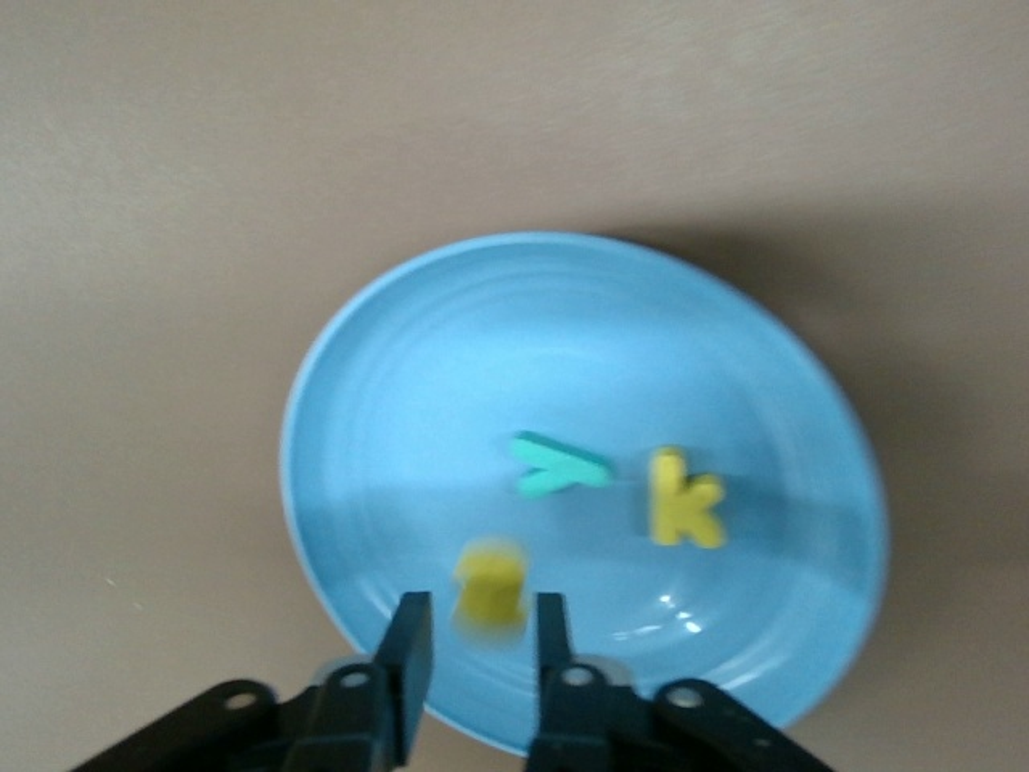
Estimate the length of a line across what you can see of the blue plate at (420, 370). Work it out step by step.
Physical size ≈ 19.4 cm
Edge pixels: (286, 518), (871, 457)
Size in the image = √((871 - 286)² + (518 - 457)²) = 588 px
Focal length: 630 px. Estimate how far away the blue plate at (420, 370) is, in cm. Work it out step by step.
Distance = focal length × physical size / size in the image = 630 × 19.4 / 588 = 20.8 cm
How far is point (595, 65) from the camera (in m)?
0.176
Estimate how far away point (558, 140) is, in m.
0.185
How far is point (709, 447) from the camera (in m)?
0.197
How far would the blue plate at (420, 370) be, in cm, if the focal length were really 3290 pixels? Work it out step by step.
Distance = focal length × physical size / size in the image = 3290 × 19.4 / 588 = 108.5 cm
